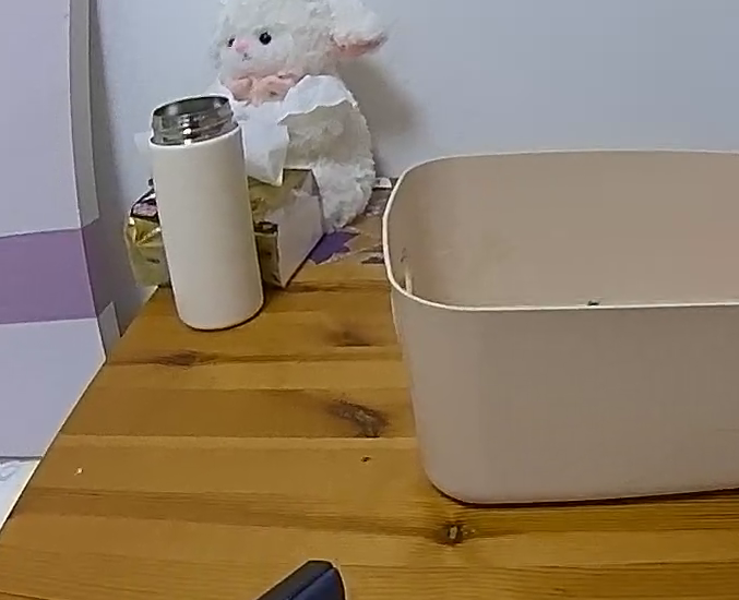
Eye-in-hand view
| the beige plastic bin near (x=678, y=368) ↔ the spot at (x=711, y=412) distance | 3.3 cm |
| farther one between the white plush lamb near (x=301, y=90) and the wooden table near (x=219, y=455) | The white plush lamb |
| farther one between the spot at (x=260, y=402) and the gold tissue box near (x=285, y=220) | The gold tissue box near (x=285, y=220) |
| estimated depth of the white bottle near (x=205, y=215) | 53.3 cm |
